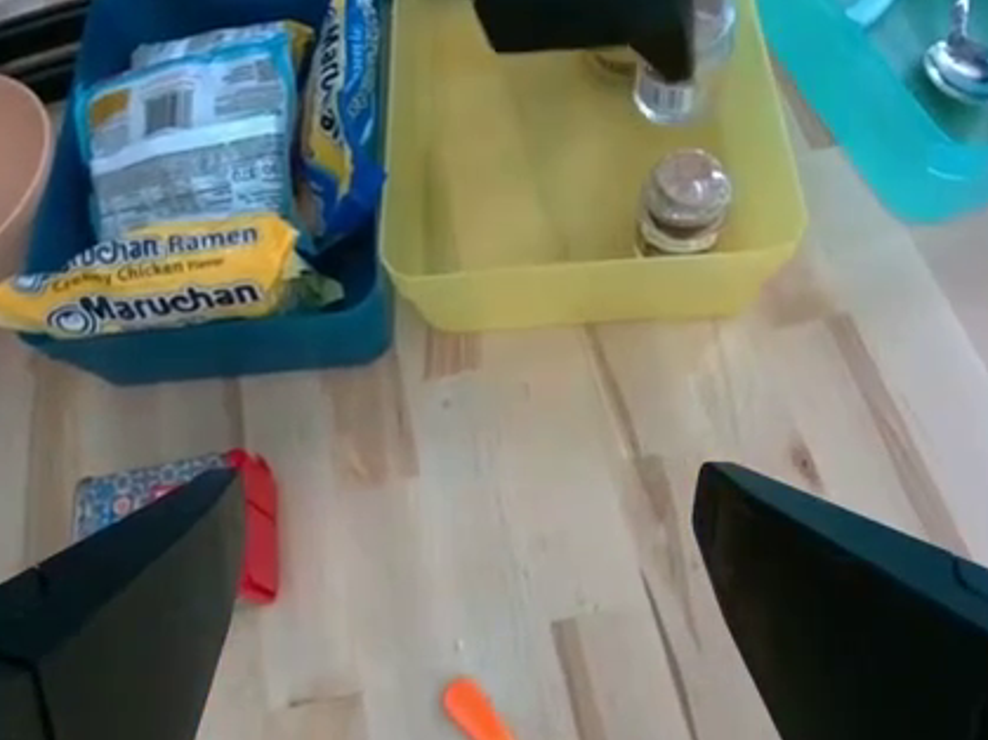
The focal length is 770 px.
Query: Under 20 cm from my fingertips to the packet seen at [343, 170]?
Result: No.
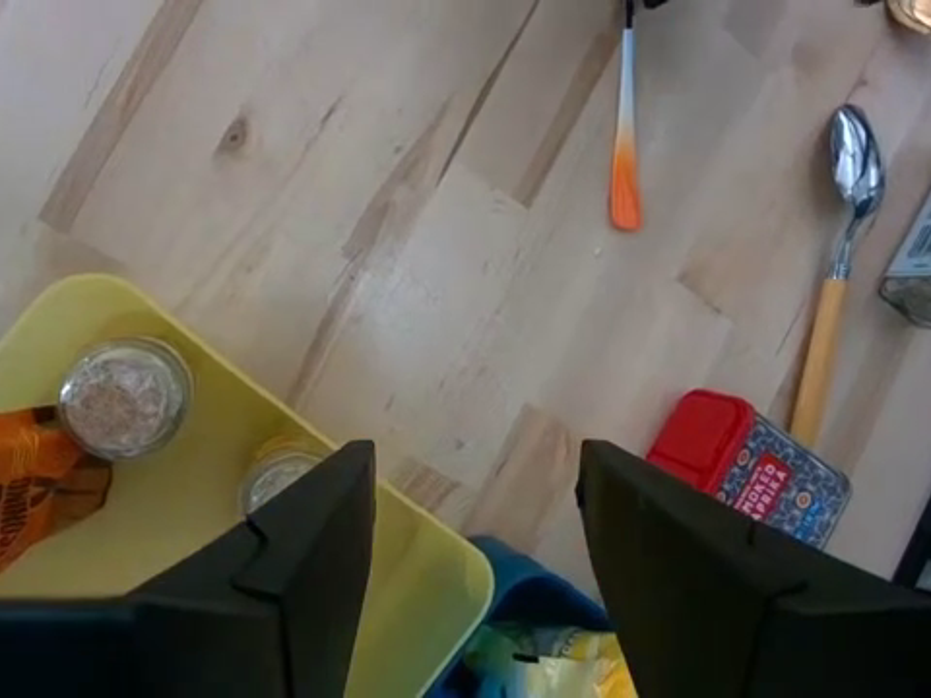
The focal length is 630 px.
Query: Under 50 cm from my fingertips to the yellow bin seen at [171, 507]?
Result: Yes.
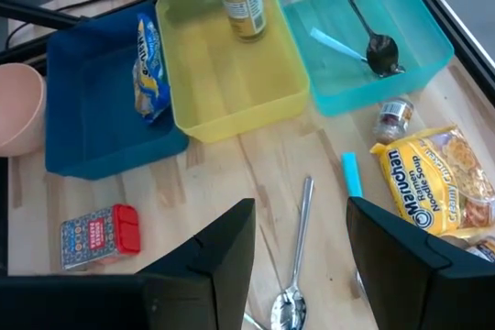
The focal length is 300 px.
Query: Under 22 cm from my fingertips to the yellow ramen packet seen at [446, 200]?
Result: No.
